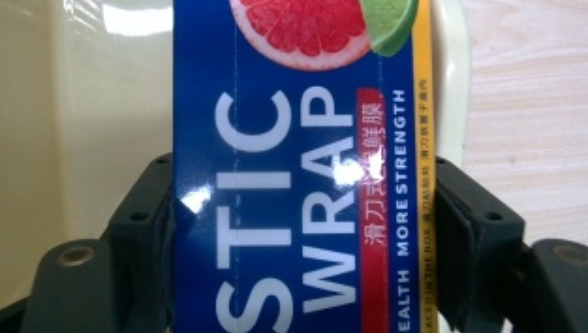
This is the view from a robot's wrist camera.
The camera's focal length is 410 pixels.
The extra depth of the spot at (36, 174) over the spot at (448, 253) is 11.2 cm.
